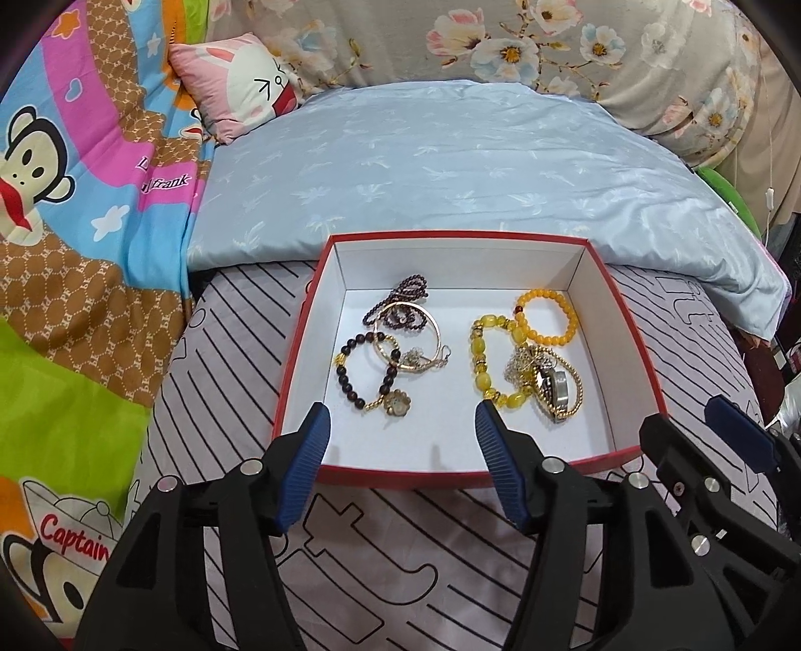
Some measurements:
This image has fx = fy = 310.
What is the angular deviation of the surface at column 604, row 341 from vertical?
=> about 2 deg
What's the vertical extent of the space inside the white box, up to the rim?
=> about 6 cm
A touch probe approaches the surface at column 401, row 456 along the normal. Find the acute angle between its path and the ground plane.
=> about 90 deg
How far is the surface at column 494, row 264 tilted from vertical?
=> about 3 deg
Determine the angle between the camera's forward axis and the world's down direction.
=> about 37 deg
